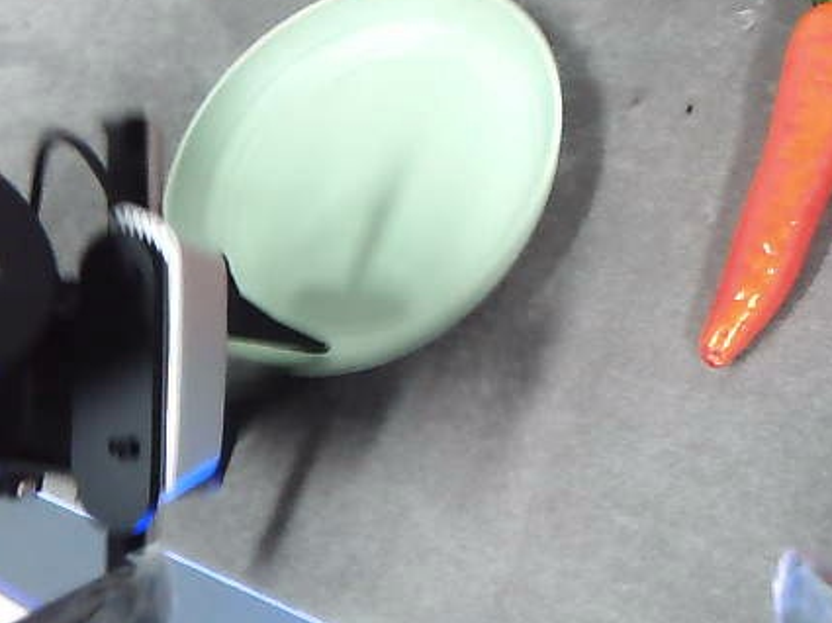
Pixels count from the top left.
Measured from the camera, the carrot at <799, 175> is 31.6 centimetres away.
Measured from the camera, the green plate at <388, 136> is 42.7 centimetres away.
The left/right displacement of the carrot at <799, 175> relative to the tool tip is 11.4 centimetres right.
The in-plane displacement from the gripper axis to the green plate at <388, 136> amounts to 4.4 centimetres left and 4.0 centimetres up.
